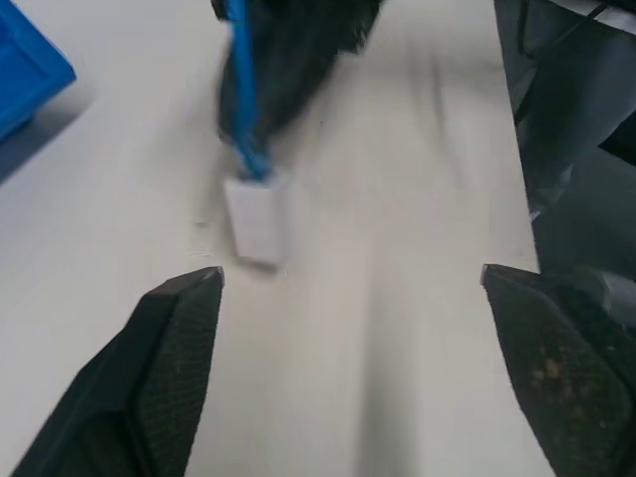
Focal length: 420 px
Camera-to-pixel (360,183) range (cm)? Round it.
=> Approximately 23 cm
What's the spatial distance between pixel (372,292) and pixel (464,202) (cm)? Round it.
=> Approximately 8 cm
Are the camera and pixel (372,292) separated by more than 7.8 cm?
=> Yes
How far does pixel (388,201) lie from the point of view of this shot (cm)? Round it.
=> Approximately 22 cm
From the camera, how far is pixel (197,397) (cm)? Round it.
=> Approximately 8 cm
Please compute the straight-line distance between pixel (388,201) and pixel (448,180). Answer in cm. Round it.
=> Approximately 4 cm
